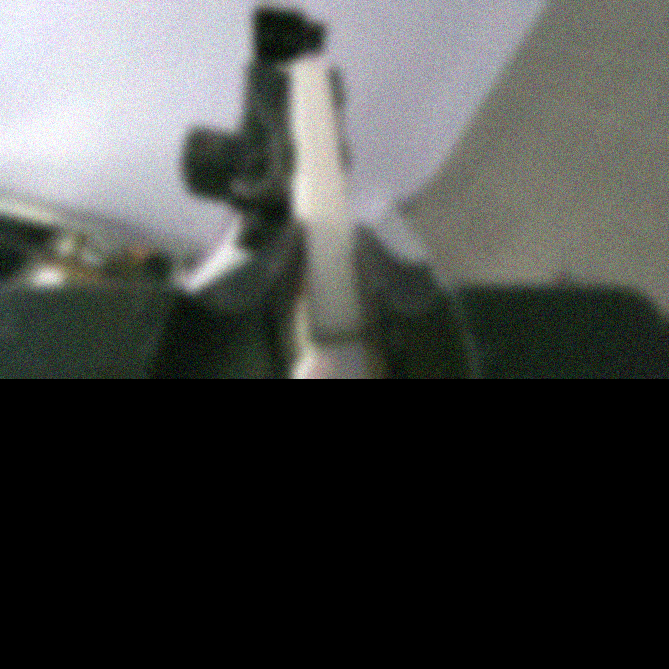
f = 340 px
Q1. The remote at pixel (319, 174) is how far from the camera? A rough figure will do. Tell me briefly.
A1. It's roughly 15 cm from the lens.

